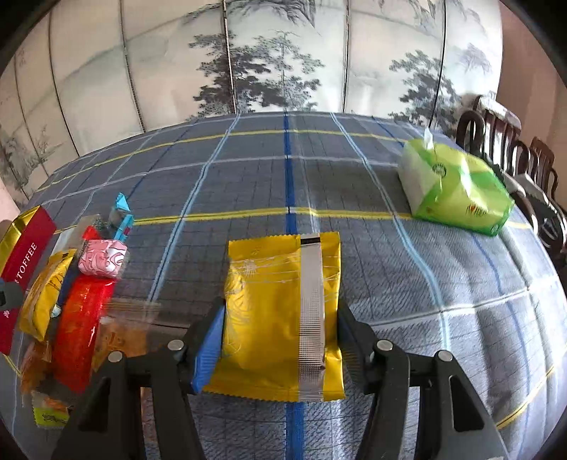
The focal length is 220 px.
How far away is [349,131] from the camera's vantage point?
34.2 cm

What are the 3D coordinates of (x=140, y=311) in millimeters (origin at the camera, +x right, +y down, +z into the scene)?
(-103, 49, 133)

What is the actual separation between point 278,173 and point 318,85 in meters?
0.810

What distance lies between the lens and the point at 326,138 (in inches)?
12.33

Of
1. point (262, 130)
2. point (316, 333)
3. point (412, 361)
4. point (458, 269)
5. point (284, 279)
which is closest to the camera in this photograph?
point (412, 361)

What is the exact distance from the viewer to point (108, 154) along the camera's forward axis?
1.245 feet

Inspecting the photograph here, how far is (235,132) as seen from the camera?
1.130ft

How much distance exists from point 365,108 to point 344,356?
3.556 ft

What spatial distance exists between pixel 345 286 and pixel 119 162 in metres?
0.455

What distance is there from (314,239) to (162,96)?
1.043 meters

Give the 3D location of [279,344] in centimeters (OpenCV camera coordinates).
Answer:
(0.0, 4.8, 9.8)

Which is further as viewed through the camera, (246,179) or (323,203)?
(246,179)

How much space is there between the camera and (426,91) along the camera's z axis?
67.5 centimetres

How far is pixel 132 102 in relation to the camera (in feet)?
2.286

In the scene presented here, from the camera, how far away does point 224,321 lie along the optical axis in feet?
0.342

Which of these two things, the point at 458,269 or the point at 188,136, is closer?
the point at 458,269

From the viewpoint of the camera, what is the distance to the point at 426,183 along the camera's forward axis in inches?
6.44
